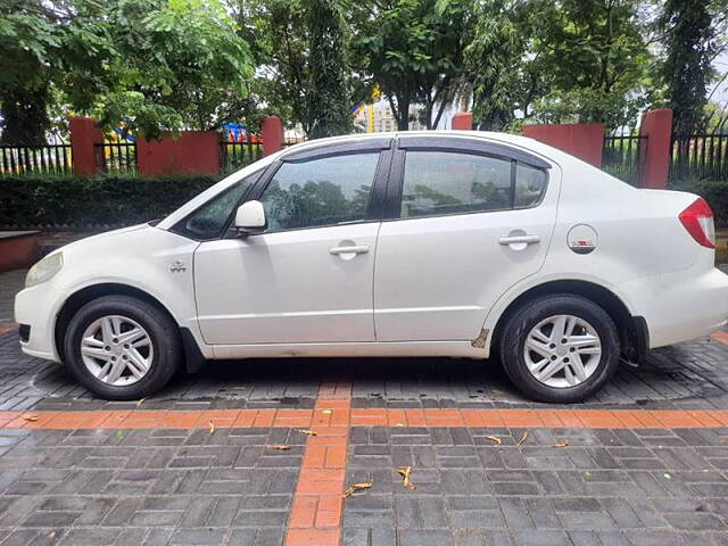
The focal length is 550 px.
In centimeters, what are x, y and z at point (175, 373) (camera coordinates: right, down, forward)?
(-142, 76, 418)

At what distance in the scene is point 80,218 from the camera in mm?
10078

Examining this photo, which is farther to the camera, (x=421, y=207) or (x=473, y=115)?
(x=473, y=115)

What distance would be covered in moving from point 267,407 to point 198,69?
14.1 ft

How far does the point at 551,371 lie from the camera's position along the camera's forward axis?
3627 millimetres

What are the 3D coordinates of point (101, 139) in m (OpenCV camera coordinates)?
(-4.92, -2.51, 10.38)

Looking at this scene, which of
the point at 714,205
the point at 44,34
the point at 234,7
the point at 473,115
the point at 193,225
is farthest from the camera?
the point at 234,7

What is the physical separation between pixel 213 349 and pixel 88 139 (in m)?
8.11

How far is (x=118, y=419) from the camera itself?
352 cm

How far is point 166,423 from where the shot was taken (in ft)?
11.3

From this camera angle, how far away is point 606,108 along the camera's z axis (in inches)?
473

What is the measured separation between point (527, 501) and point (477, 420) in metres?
0.86

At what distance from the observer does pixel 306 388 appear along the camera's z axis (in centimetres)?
399

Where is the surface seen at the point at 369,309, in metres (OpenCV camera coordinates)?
(0.03, 0.24, 3.64)

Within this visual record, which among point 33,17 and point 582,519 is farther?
point 33,17

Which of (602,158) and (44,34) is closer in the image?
(44,34)

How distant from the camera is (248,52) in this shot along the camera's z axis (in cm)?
663

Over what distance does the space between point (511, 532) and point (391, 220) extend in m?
1.97

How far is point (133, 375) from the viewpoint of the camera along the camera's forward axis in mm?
3781

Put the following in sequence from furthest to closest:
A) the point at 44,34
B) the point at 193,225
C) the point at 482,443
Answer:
the point at 44,34 → the point at 193,225 → the point at 482,443

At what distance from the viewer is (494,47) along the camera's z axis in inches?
445

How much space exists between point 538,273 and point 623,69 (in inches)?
495

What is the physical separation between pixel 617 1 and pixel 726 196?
19.1 feet
